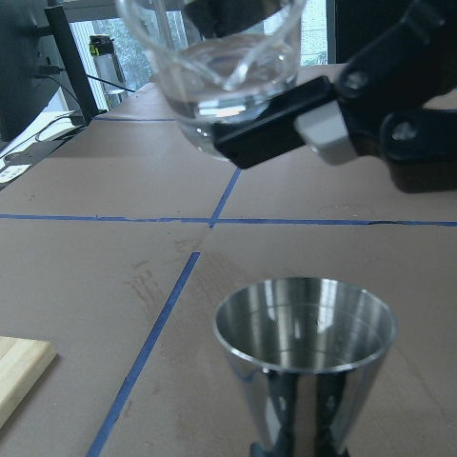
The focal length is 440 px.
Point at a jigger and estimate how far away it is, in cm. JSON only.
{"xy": [306, 342], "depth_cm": 23.4}
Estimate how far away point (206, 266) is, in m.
0.517
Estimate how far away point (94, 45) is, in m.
1.207
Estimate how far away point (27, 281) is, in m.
0.527
